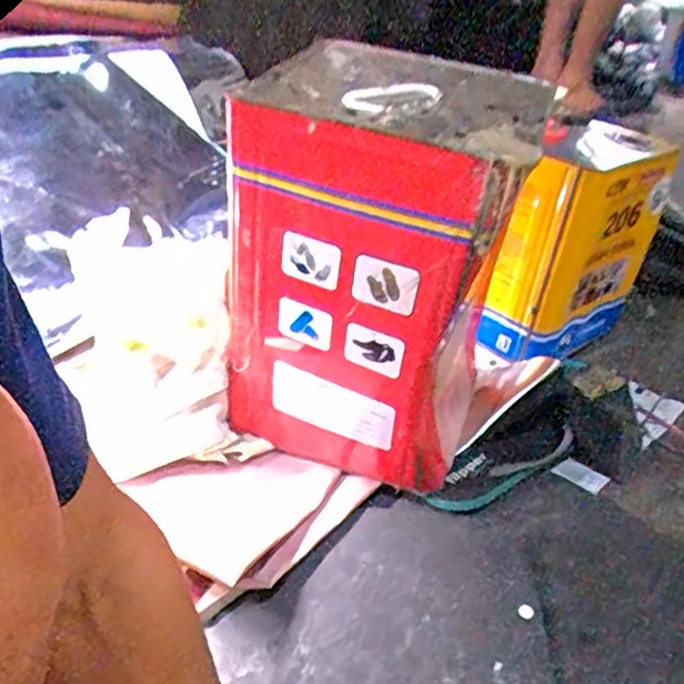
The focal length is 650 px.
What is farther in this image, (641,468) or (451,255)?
(641,468)

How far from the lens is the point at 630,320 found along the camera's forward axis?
815mm

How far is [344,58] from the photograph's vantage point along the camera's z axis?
649 mm

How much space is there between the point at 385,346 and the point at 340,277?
6.8 centimetres

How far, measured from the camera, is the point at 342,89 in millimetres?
602

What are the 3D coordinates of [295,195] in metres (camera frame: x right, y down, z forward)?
(-0.035, -0.111, 0.497)

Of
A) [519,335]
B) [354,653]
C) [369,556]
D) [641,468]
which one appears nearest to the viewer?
[354,653]

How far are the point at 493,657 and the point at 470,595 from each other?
2.23 inches

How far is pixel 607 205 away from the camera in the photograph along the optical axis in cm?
82.0

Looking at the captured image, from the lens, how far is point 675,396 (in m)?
0.816

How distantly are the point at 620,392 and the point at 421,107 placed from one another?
0.445 m

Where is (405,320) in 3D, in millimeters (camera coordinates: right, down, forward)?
(50, -17, 515)

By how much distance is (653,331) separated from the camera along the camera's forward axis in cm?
81.6

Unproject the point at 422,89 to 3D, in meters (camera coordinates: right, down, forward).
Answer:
(0.072, -0.227, 0.587)

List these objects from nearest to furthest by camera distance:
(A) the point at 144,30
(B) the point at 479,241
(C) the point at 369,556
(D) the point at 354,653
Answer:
(B) the point at 479,241
(D) the point at 354,653
(C) the point at 369,556
(A) the point at 144,30

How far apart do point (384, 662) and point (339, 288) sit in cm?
31.0

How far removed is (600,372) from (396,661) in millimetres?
475

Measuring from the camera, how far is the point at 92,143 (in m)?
0.867

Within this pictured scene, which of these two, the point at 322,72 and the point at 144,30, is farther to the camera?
the point at 144,30

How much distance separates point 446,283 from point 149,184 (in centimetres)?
52.4

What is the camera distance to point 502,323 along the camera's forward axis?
2.673 ft

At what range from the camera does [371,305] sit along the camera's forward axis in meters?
0.520

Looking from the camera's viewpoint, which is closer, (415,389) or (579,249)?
(415,389)
